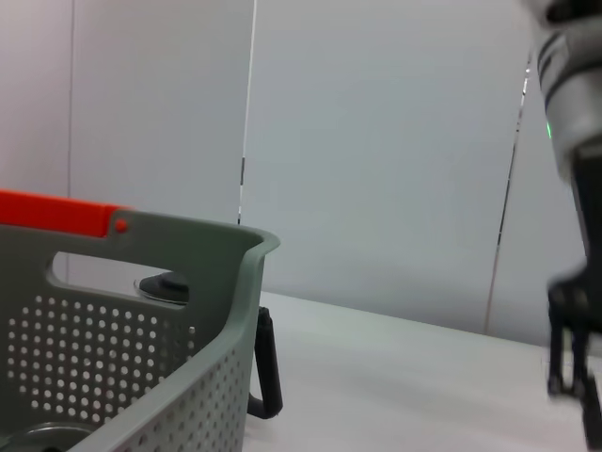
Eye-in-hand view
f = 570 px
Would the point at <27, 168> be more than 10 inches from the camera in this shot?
Yes.
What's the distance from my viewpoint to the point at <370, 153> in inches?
32.2 inches.
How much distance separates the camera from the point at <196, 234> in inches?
14.8 inches.
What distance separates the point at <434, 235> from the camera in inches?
31.9 inches.
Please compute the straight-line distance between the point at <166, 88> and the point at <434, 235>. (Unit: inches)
18.2 inches.
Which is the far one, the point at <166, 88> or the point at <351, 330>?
The point at <166, 88>.
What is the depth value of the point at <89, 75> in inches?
36.2 inches.
